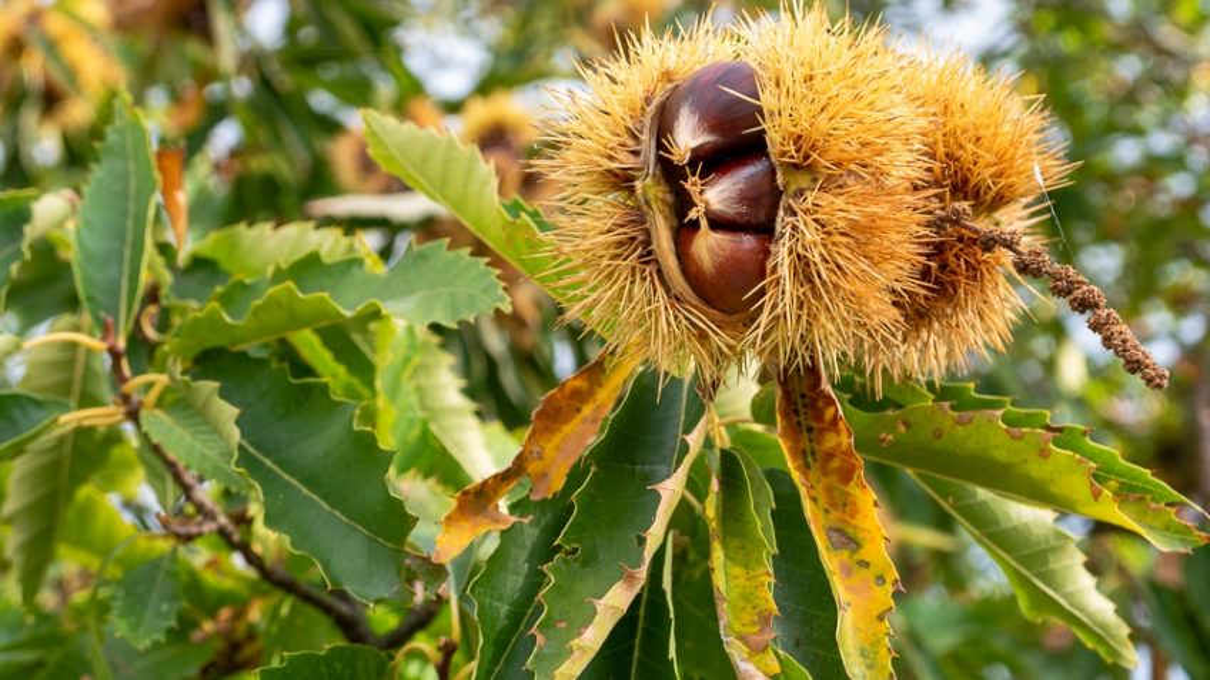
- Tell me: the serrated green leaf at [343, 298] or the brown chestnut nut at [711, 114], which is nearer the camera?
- the brown chestnut nut
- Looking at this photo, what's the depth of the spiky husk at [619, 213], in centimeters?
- 37.8 centimeters
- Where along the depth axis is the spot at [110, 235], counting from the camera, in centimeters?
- 46.8 centimeters
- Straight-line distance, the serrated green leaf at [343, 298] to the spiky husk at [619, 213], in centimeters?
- 9.3 centimeters
